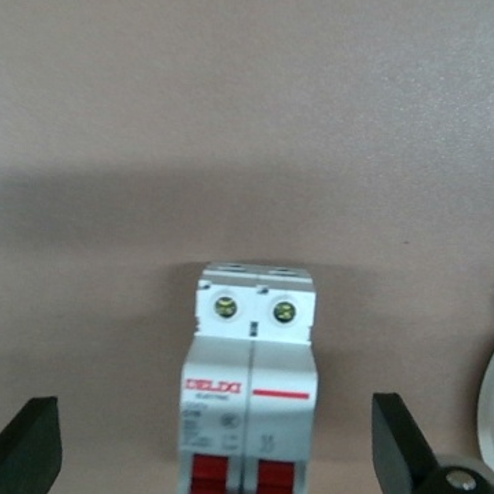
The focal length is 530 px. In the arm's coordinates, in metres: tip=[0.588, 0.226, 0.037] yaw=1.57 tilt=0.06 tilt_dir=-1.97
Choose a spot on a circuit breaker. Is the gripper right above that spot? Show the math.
Circuit breaker: pixel (249, 381)
Going straight down, the gripper lands at: (215, 405)
Error right in the image: about 0.012 m
Error up in the image: about 0.014 m
Image right, in the arm's axes = (cos(yaw), sin(yaw)) = (cos(1.57), sin(1.57)) = (0.001, 1.000)
Image up, in the arm's axes = (-sin(yaw), cos(yaw)) = (-1.000, 0.001)
Move = error right * image right + error up * image up = 0.012 * (0.001, 1.000) + 0.014 * (-1.000, 0.001) = (-0.014, 0.012) m
New position = tip + move = (0.588, 0.226) + (-0.014, 0.012) = (0.574, 0.238) m
Length of the move = sqrt((-0.014)^2 + 0.012^2) = 0.018 m
Lined up (within 0.02 m)? 0.018 < 0.02, so yes
